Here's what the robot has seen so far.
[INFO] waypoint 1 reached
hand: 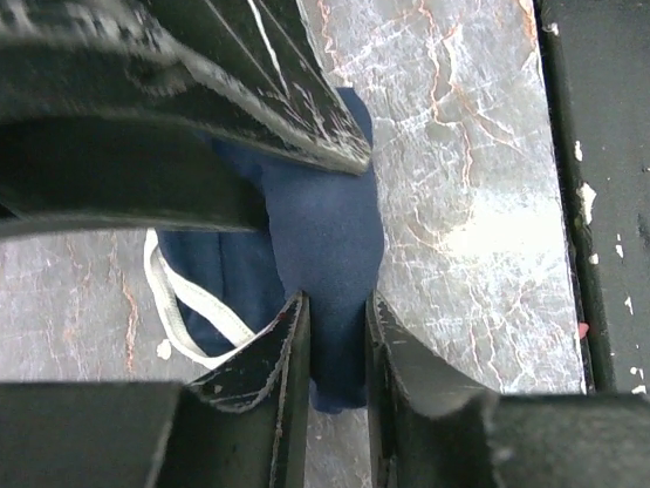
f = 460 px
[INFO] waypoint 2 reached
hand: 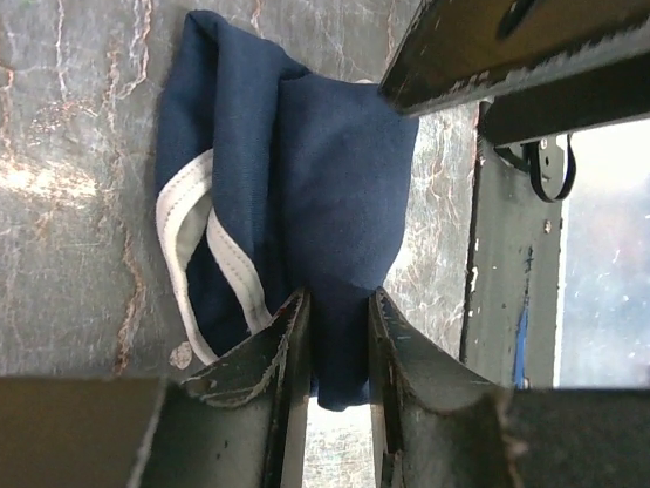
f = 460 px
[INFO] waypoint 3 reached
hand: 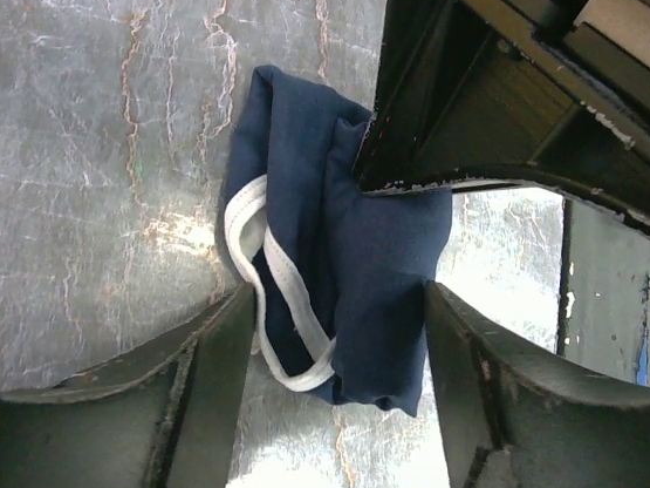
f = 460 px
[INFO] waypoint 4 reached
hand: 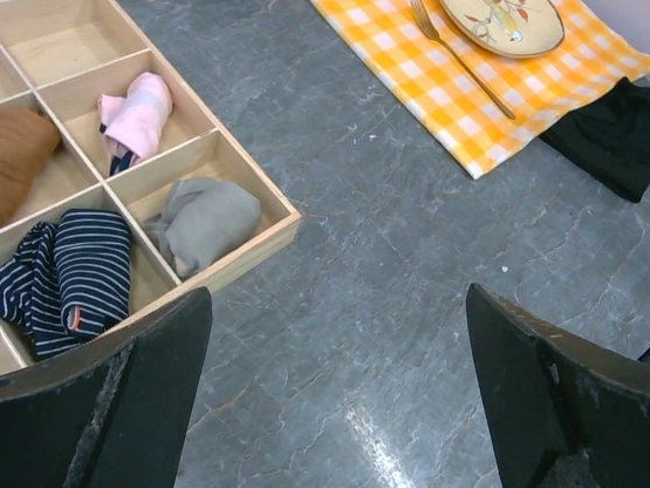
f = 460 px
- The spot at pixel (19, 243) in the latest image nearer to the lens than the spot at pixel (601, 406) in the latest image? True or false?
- False.
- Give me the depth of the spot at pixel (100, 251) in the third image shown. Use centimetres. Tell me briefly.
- Roughly 13.7 cm.
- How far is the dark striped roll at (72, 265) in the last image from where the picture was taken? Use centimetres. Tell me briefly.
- About 33.1 cm.
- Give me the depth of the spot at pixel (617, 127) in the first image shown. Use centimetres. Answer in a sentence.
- That's 14.6 cm.
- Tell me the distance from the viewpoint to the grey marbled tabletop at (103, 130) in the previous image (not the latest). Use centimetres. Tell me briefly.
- Roughly 14.1 cm from the viewpoint.
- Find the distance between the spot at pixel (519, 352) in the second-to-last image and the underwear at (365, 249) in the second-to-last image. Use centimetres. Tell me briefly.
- Somewhere around 6.7 cm.
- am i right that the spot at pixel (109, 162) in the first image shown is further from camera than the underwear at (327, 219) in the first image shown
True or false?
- False.
